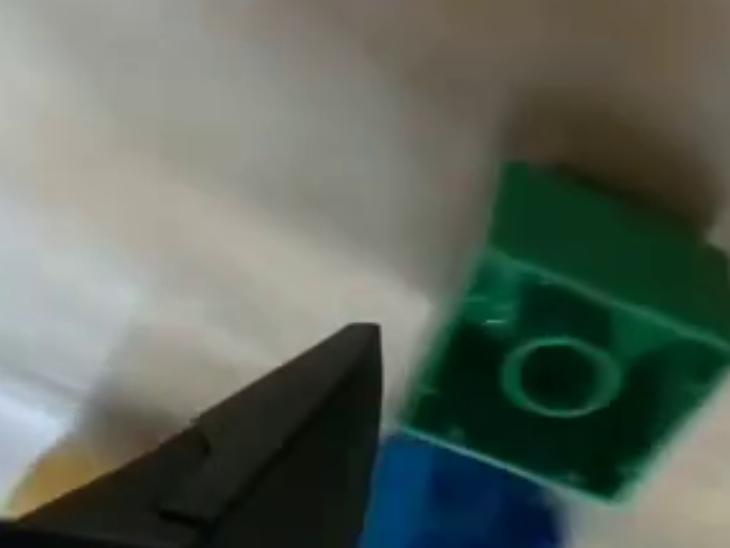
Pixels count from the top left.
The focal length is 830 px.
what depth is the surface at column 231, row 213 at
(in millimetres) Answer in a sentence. From the lens, the surface at column 231, row 213 is about 118mm away.
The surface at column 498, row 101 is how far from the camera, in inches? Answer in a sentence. The distance between the lens and the surface at column 498, row 101 is 3.8in.
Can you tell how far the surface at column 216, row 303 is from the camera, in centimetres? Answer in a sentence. The surface at column 216, row 303 lies at roughly 12.9cm from the camera.
